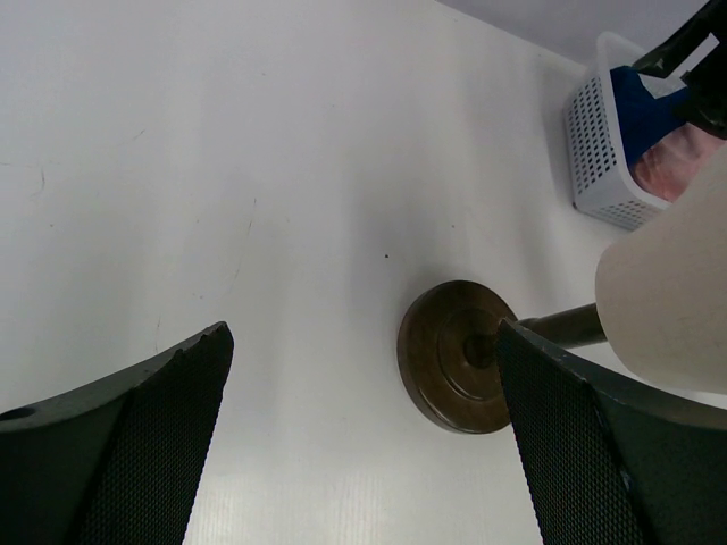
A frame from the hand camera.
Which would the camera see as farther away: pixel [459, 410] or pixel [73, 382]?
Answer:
pixel [459, 410]
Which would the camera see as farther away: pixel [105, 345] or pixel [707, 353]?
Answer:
pixel [105, 345]
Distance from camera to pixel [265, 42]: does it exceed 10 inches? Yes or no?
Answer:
Yes.
